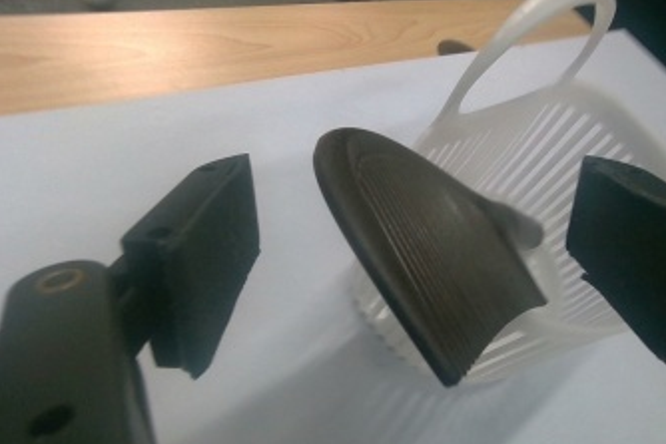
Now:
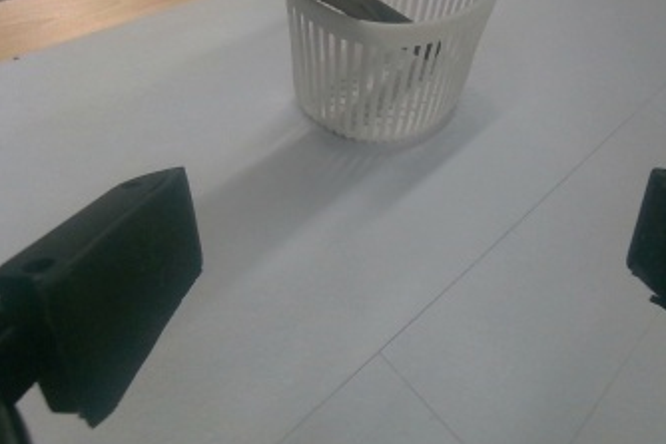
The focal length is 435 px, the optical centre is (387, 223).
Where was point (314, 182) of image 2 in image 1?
[351, 433]
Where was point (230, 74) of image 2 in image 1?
[265, 214]
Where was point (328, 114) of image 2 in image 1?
[393, 332]
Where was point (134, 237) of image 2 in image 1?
on the gripper
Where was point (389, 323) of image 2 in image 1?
out of view
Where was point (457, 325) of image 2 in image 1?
out of view
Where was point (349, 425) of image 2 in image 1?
out of view
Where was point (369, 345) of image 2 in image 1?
out of view
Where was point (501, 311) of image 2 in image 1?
out of view
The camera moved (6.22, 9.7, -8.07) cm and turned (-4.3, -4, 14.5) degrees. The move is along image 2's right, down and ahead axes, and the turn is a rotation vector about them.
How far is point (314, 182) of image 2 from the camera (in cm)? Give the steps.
Same point in image 1: (351, 433)
Lens distortion: small
Corrected for the turn = (351, 433) rotated by (4.3, 4, -14.5) degrees = (430, 393)
Disparity in y = 393 - 182 = 211 px
Pixels from centre = 393 - 223 = 170 px
Depth = (focal length × move down - pixels from centre × move ahead) / disparity = (435 × 9.7 - 170 × (-8.07)) / 211 = (4219.5 - (-1371.9)) / 211 = 5591.4 / 211 = 26.5 cm
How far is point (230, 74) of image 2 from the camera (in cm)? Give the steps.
Same point in image 1: (265, 214)
Lens distortion: small
Corrected for the turn = (265, 214) rotated by (4.3, 4, -14.5) degrees = (294, 209)
Disparity in y = 209 - 74 = 135 px
Pixels from centre = 209 - 223 = -14 px
Depth = (focal length × move down - pixels from centre × move ahead) / disparity = (435 × 9.7 - (-14) × (-8.07)) / 135 = (4219.5 - 112.98) / 135 = 4106.52 / 135 = 30.4 cm
